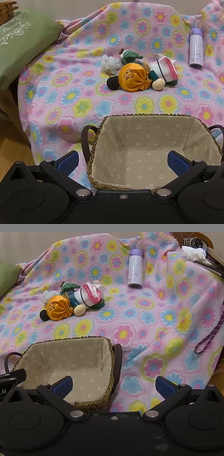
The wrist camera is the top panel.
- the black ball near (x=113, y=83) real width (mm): 35
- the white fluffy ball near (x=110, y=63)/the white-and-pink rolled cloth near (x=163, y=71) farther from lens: white fluffy ball
